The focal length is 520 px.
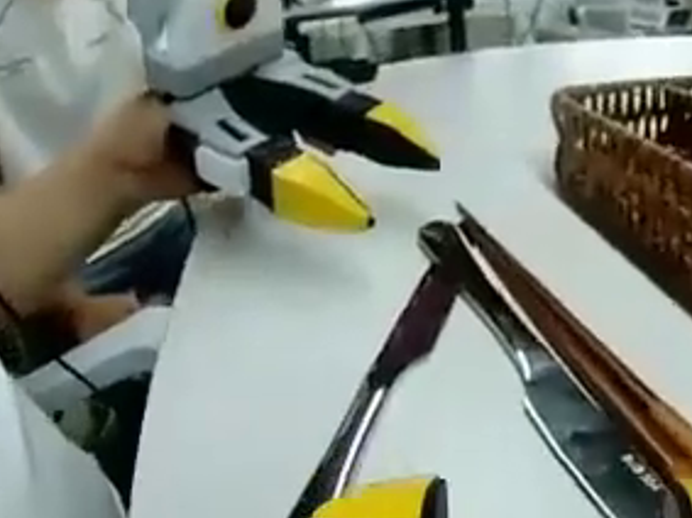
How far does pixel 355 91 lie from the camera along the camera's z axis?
0.916 feet

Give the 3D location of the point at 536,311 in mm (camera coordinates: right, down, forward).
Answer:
(71, 20, 184)

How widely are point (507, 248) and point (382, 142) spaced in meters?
0.08

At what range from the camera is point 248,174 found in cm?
24.6

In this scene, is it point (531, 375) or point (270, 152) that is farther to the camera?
point (270, 152)

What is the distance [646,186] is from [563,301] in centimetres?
6.0

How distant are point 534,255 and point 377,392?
103 mm

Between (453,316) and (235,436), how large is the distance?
9.7 cm

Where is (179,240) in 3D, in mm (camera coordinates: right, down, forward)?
(-310, -33, 917)

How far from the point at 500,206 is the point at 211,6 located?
194 millimetres

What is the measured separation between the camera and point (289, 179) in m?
0.23

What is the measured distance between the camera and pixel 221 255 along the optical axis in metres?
0.30

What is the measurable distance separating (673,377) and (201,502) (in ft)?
0.53

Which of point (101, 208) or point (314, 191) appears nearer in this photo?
point (314, 191)

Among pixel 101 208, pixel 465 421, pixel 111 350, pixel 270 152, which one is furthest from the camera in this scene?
pixel 111 350

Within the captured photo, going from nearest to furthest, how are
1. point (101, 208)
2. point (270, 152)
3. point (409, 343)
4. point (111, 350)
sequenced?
point (409, 343) → point (270, 152) → point (101, 208) → point (111, 350)

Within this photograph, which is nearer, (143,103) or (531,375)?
(531,375)

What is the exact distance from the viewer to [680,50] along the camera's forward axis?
0.61m

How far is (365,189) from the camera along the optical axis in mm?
339

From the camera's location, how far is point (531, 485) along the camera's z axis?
127mm

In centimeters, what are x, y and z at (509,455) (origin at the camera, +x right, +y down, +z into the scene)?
(4.5, 5.8, 13.8)

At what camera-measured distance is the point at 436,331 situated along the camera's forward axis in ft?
0.64

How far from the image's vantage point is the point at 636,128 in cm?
27.1
